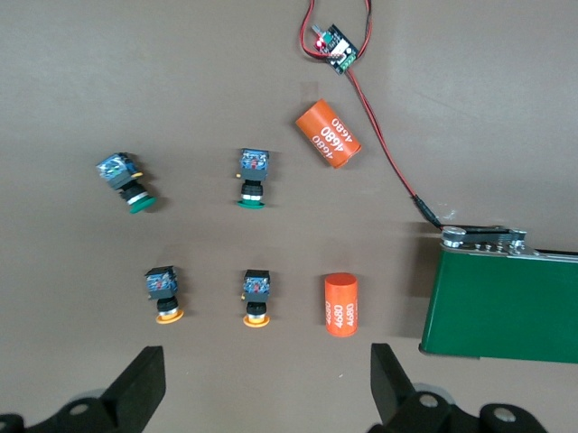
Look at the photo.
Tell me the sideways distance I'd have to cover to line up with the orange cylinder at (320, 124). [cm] Approximately 4.4 centimetres to the right.
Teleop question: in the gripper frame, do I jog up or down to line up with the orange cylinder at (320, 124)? Go up.
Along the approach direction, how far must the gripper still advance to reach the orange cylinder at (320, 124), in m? 0.273 metres along the approach axis.
